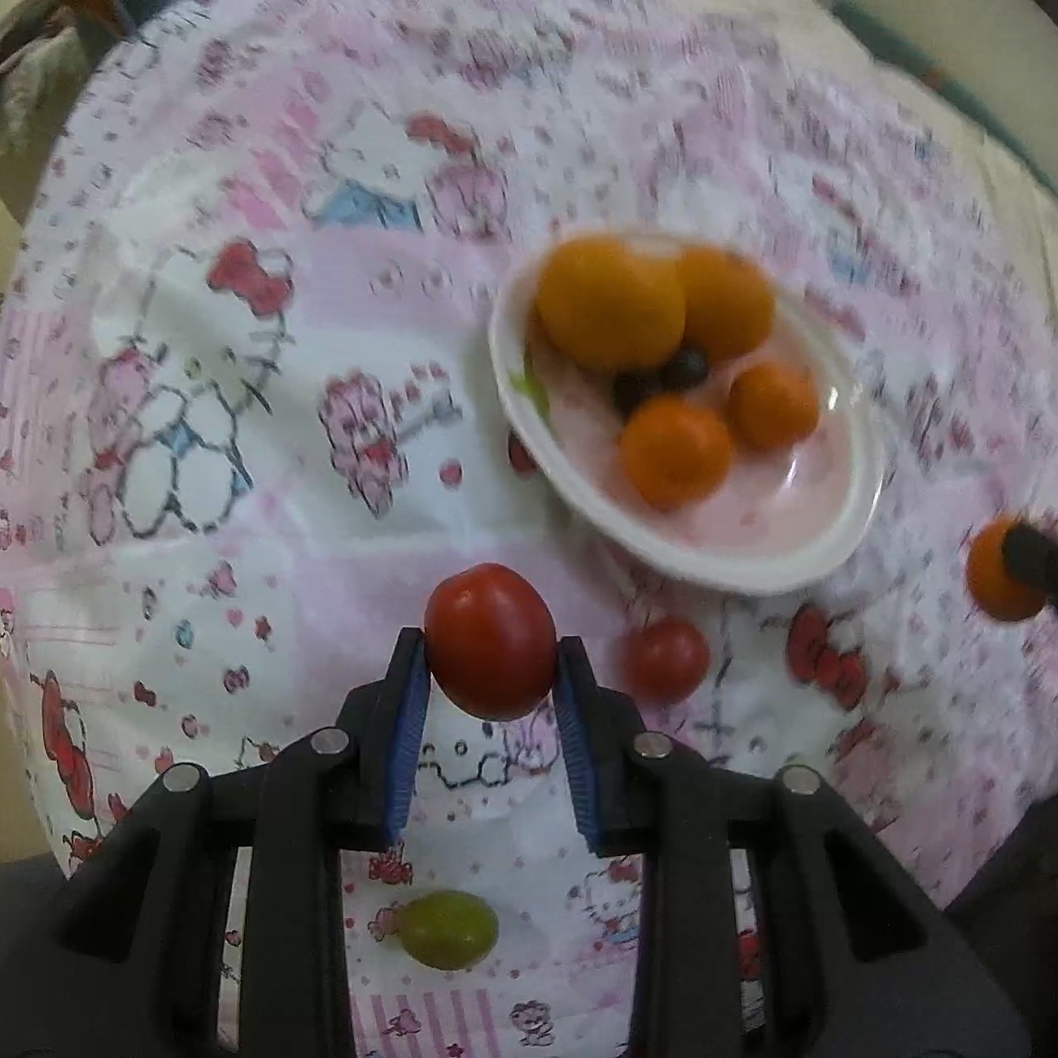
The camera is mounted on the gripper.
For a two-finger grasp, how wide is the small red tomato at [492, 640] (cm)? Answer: 3.1 centimeters.
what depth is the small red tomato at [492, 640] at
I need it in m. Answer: 0.110 meters.
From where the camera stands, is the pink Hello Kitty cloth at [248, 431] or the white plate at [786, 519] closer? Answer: The pink Hello Kitty cloth.
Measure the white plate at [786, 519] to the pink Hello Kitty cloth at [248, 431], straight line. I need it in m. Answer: 0.226 meters.
